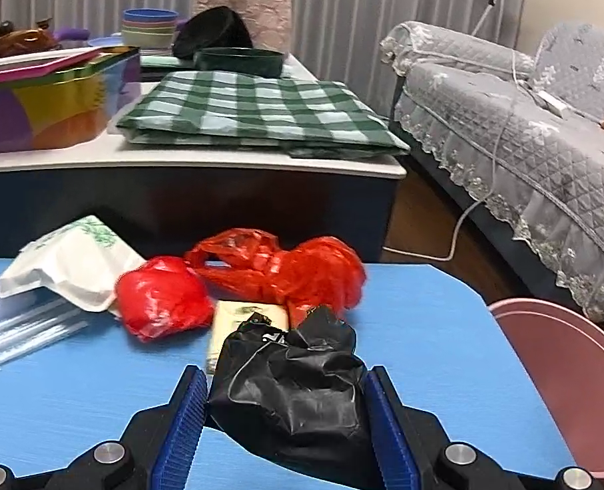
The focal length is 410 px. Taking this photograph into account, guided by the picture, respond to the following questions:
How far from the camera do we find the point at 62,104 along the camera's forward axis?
1.022ft

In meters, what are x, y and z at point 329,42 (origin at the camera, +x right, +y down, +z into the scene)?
(0.150, -1.069, 1.975)

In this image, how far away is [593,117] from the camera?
1216 millimetres

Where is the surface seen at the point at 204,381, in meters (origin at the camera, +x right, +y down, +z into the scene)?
(-0.030, 0.041, 0.117)

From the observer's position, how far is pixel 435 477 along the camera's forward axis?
7.0 centimetres

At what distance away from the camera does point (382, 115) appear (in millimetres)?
2230

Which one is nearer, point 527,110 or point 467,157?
point 527,110

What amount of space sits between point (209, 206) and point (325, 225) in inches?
4.13

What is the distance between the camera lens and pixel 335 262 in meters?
0.273

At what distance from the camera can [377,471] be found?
100mm

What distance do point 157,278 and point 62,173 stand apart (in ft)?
0.442

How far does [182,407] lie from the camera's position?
0.093 meters

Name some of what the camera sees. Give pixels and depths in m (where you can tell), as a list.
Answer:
- green checked cloth [254,112]
- red plastic bag [161,305]: 0.277 m
- crumpled black plastic bag [298,405]: 0.108 m
- low white cabinet [128,165]: 0.317 m

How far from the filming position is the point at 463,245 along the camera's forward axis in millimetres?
1098

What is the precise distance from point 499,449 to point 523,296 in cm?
80.8

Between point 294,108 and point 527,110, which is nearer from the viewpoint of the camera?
point 294,108

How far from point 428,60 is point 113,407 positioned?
1.697 m

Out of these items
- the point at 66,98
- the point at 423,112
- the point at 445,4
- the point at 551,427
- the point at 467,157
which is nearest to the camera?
the point at 551,427
